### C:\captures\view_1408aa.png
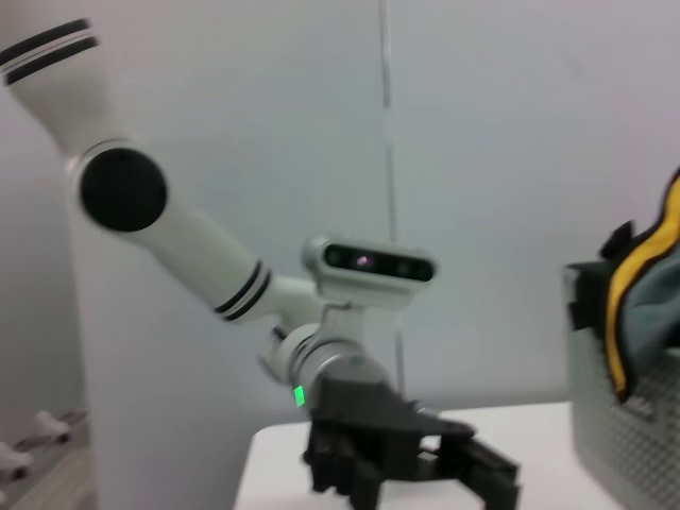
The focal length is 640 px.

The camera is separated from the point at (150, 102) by 72.9 centimetres.
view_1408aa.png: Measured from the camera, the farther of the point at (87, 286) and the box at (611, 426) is the point at (87, 286).
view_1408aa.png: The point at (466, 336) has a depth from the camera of 82.3 centimetres.
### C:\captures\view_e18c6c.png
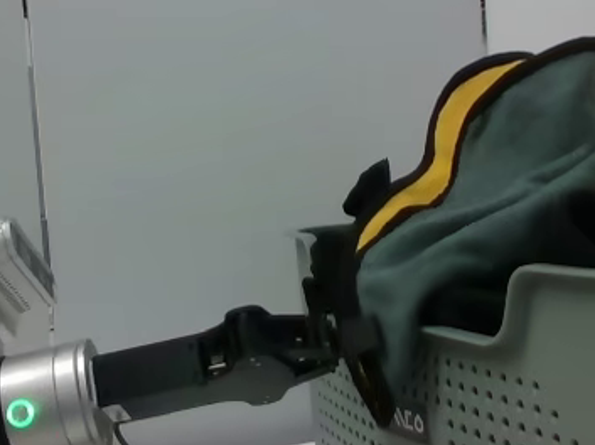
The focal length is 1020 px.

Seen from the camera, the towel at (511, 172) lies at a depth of 51.7 centimetres.
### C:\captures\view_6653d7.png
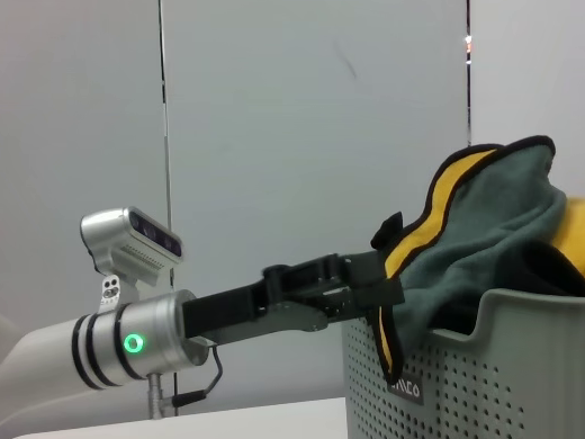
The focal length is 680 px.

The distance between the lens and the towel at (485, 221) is 50.9 centimetres.
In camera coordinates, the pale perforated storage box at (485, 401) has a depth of 45.1 centimetres.
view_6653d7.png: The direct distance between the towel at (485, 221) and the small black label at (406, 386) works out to 14.4 centimetres.
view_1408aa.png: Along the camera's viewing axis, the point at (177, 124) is 73.9 centimetres out.
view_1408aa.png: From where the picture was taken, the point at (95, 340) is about 77.7 centimetres away.
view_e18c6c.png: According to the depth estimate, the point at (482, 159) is 52.9 centimetres from the camera.
